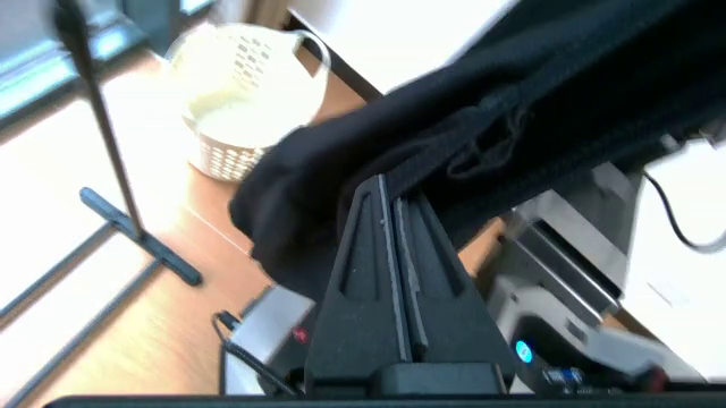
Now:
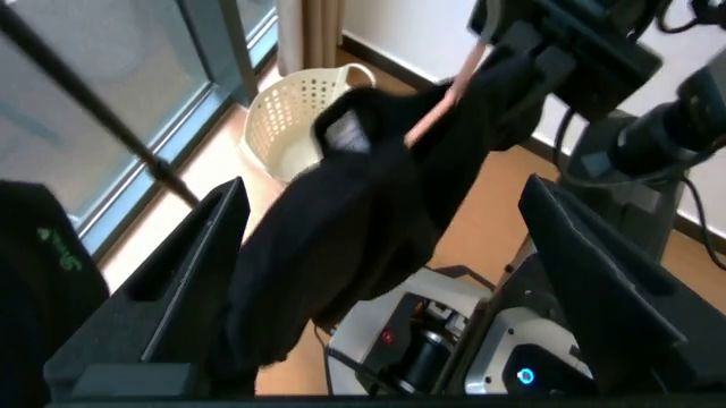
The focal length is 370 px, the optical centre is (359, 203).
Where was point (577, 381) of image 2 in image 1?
[573, 357]
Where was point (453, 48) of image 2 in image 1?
[399, 54]
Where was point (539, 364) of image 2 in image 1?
[537, 337]
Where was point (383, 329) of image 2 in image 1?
[297, 325]
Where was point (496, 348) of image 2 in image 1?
[499, 314]
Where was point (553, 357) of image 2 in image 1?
[550, 330]
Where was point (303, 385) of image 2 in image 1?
[180, 393]
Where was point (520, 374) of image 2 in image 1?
[520, 351]
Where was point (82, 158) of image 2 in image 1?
out of view
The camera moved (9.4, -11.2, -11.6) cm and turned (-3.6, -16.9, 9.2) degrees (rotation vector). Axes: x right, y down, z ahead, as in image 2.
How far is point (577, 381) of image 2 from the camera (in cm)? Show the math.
Same point in image 1: (573, 357)
Lens distortion: small
Corrected for the turn = (573, 357) rotated by (3.6, 16.9, -9.2) degrees = (775, 314)
Shift in x = 775 − 577 = 198 px
Pixels from centre = 775 − 359 = 416 px
Depth = (focal length × move right − pixels from centre × move ahead) / shift = (370 × 9.4 − 416 × (-11.6)) / 198 = (3478 − (-4825.6)) / 198 = 8303.6 / 198 = 41.9 cm
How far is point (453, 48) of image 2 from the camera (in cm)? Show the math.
Same point in image 1: (399, 54)
Lens distortion: small
Corrected for the turn = (399, 54) rotated by (3.6, 16.9, -9.2) degrees = (489, 0)
Shift in y = 0 − 48 = -48 px
Pixels from centre = 0 − 203 = -203 px
Depth = (focal length × move down − pixels from centre × move ahead) / shift = (370 × (-11.2) − (-203) × (-11.6)) / (-48) = (-4144 − 2354.8) / (-48) = -6498.8 / (-48) = 135.4 cm
